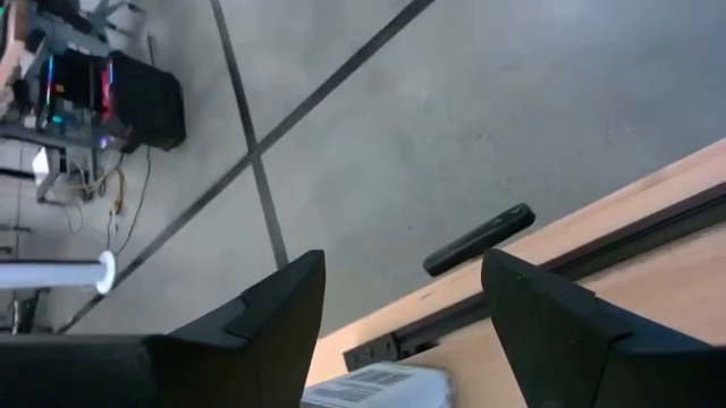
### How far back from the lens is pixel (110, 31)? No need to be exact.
306cm.

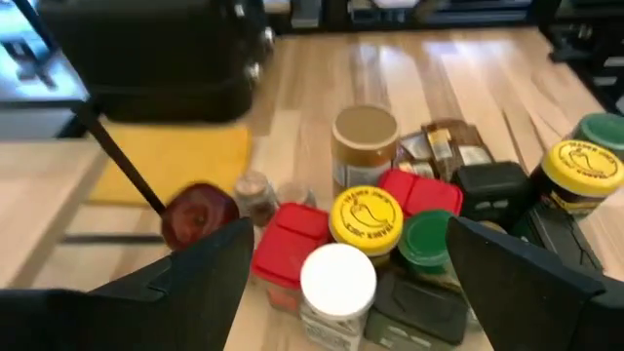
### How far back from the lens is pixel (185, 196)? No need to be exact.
28cm.

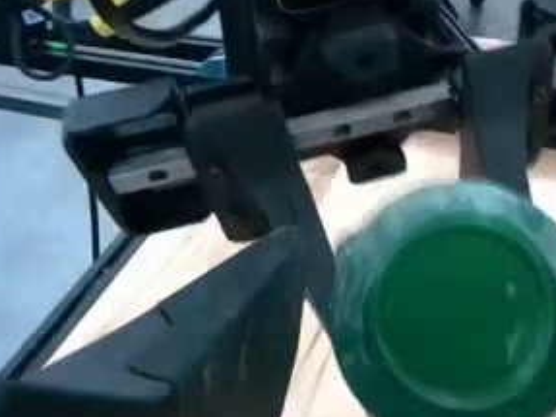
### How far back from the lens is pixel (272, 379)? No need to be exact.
9cm.

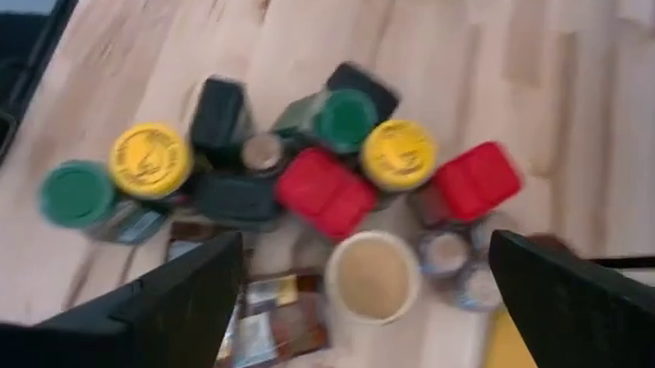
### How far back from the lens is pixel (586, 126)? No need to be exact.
39cm.

